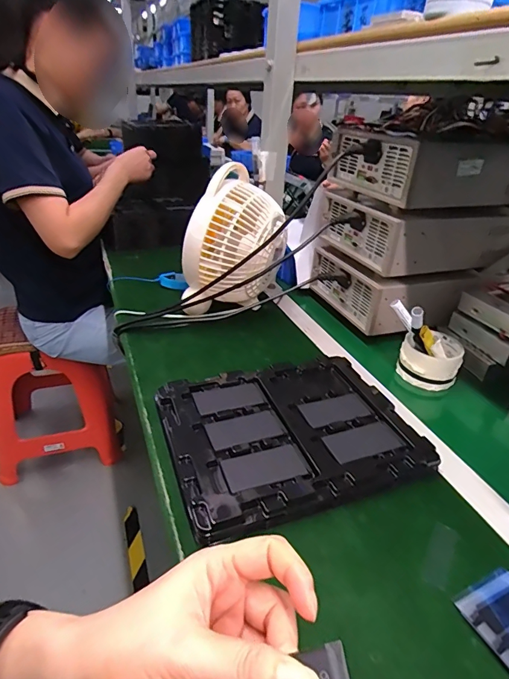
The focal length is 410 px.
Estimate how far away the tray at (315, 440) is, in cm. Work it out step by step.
Endpoints: (187, 517), (435, 448)
Physical size ≈ 30.3 cm
Apparent size = √((435 − 187)² + (517 − 448)²) = 257 px
Distance = focal length × physical size ÷ apparent size = 410 × 30.3 ÷ 257 = 48.3 cm
